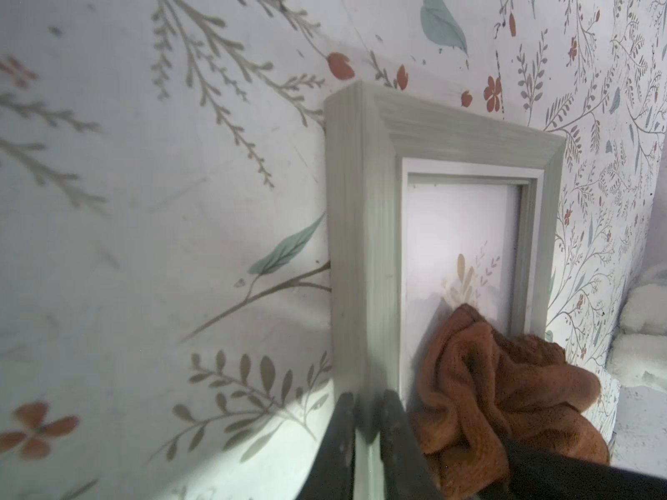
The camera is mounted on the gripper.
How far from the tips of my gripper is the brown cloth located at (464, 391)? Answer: 2 inches
